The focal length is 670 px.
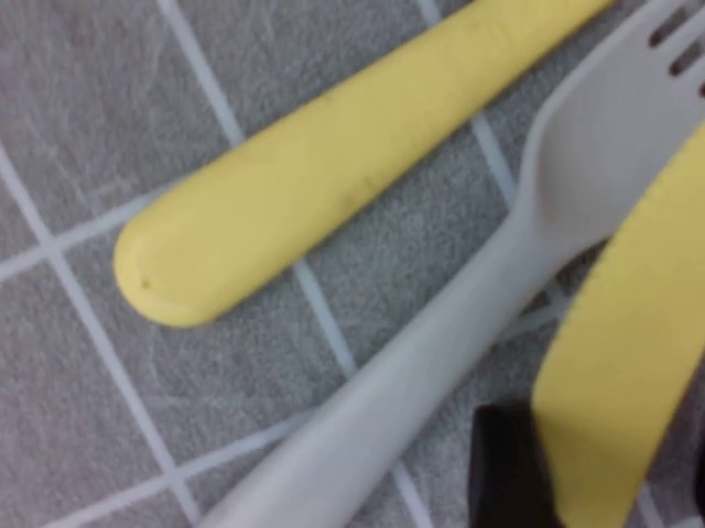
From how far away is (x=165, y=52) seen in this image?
11.1 centimetres

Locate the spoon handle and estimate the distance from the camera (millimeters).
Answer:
(332, 187), 109 millimeters

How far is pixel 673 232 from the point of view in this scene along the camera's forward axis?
0.083m

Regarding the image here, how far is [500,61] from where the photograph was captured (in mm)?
109

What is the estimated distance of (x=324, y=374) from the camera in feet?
0.395

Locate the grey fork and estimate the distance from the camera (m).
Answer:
(441,364), 0.114 m

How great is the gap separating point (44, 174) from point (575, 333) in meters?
0.090

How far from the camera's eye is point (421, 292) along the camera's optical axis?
0.118m

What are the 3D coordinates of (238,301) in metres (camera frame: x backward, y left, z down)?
(-0.118, 0.020, 0.004)

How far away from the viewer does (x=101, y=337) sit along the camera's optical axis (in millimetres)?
119

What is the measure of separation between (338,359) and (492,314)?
28mm

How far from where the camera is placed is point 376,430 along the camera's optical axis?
0.377ft

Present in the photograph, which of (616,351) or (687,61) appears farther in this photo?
(687,61)

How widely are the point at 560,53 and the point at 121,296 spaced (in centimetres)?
8.6

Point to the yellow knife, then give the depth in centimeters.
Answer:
[617, 364], 8.9 centimeters

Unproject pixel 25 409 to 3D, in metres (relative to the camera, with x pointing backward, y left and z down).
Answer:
(-0.122, 0.059, 0.024)

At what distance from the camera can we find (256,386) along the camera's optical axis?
121 millimetres

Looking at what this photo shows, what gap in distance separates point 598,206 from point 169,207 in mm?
72
